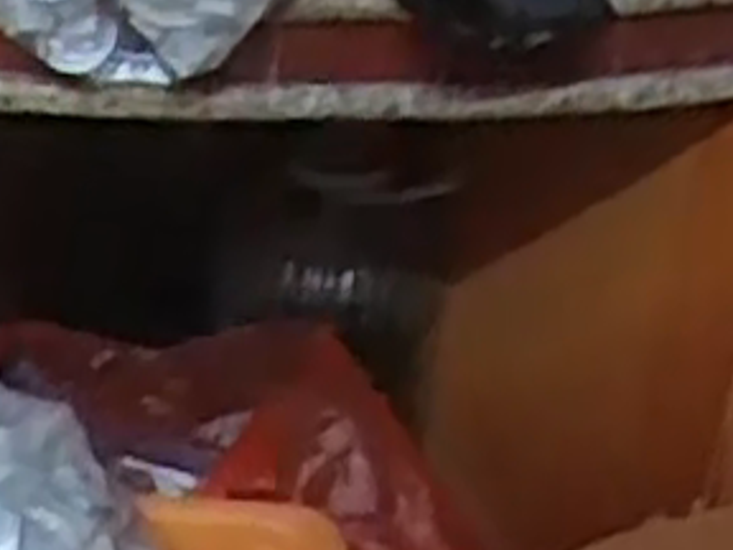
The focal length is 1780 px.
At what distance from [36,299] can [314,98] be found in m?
0.481

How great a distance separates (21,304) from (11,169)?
172mm

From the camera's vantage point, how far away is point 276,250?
3.894 feet

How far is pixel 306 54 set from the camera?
0.764m

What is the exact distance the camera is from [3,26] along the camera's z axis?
70.4 cm

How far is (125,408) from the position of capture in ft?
3.594

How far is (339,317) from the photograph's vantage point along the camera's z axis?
1163 millimetres

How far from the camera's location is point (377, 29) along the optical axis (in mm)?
767

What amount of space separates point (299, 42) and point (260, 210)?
1.279 ft

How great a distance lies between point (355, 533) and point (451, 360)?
207mm

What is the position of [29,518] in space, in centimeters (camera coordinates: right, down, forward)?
(-12.9, 9.4, 68.1)

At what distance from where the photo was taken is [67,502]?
29.27 inches

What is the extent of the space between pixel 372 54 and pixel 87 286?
1.559 feet

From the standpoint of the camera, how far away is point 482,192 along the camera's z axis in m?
1.150

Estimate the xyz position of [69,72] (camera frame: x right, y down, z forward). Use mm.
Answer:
(-122, -83, 725)

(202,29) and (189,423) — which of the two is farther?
(189,423)

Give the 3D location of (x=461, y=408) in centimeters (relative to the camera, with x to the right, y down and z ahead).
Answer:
(6.2, 8.8, 121.3)

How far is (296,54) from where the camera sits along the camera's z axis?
0.762m

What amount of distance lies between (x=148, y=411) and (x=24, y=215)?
14.7 cm

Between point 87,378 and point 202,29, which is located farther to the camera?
point 87,378
